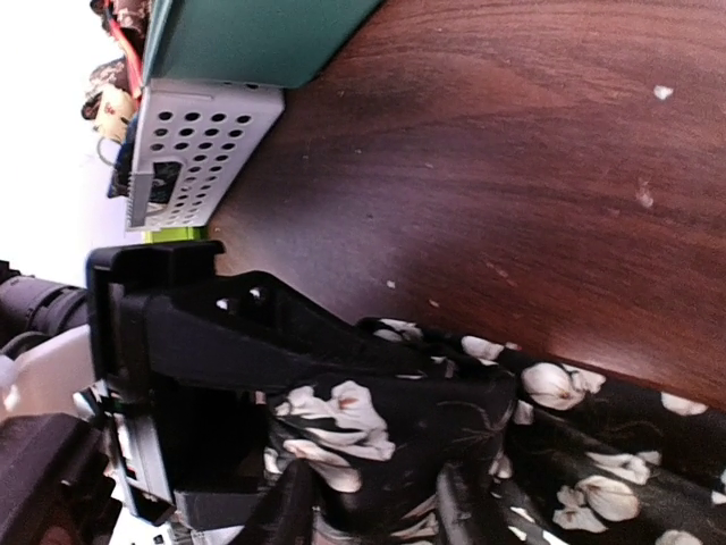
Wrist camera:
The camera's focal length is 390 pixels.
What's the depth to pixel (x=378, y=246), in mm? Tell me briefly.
Pixel (x=378, y=246) is at a depth of 149 mm.

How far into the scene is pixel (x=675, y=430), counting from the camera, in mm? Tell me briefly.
Looking through the camera, pixel (x=675, y=430) is about 64 mm away.

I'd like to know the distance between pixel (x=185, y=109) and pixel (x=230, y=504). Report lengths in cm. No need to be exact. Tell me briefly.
From pixel (x=185, y=109) to pixel (x=230, y=504) it is 18 cm.

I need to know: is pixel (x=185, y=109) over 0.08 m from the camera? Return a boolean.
True

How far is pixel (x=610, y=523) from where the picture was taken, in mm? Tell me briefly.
From the lens, pixel (x=610, y=523) is about 74 mm away.

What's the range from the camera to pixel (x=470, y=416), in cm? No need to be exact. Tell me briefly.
The depth of pixel (x=470, y=416) is 8 cm.

